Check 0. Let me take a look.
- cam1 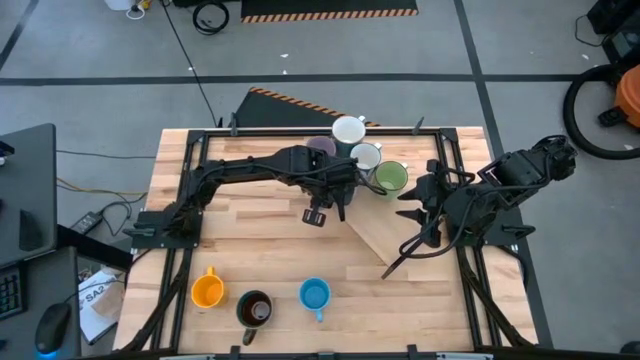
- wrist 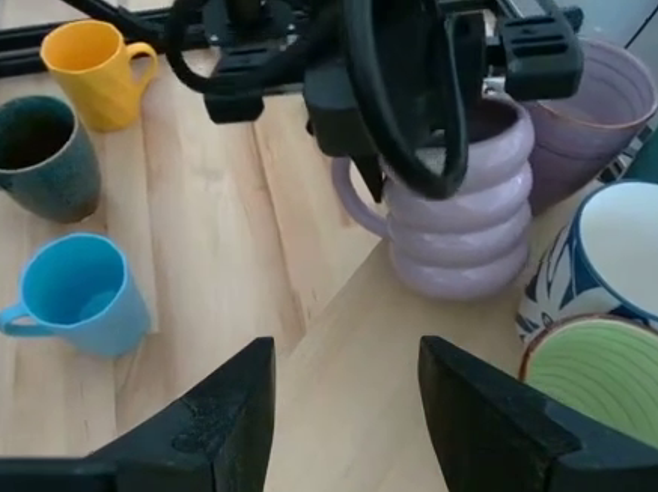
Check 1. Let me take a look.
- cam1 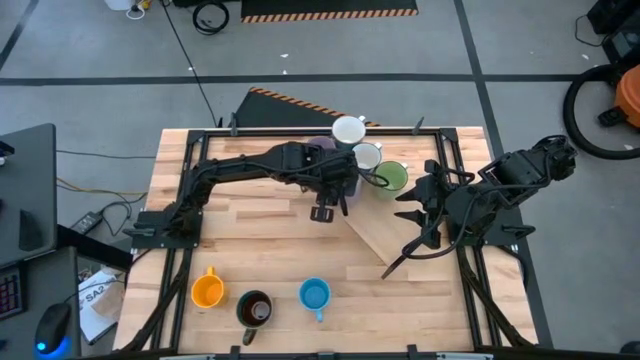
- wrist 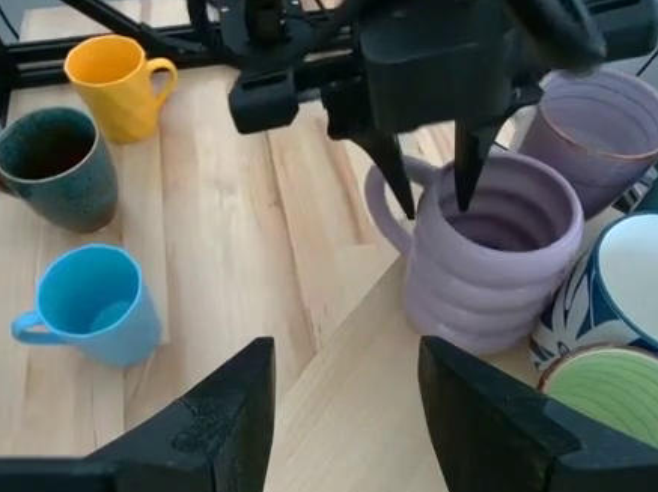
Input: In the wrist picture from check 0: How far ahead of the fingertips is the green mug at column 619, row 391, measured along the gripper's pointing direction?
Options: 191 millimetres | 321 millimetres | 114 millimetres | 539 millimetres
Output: 114 millimetres
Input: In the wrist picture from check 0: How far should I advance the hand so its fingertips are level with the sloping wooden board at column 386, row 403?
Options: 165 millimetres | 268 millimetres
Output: 165 millimetres
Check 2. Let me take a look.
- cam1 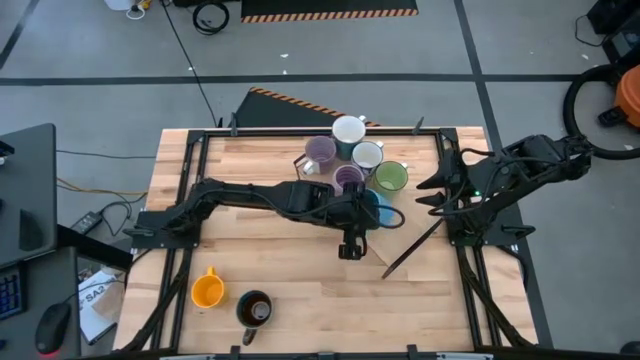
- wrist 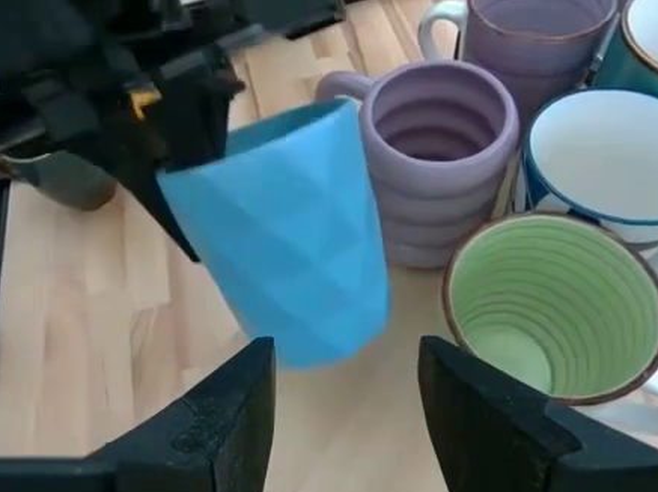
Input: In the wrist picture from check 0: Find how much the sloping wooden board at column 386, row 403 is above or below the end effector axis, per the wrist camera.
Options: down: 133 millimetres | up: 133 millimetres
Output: down: 133 millimetres
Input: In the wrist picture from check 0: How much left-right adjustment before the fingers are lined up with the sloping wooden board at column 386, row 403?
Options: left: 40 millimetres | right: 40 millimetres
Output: right: 40 millimetres
